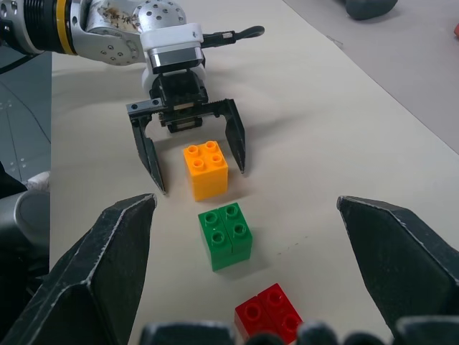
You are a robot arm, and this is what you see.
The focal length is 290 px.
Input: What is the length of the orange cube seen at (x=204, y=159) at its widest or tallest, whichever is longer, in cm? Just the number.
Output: 4.7
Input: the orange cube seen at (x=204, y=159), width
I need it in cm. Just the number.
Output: 3.0
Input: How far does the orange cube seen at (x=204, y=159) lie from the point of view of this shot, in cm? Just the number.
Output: 22.7
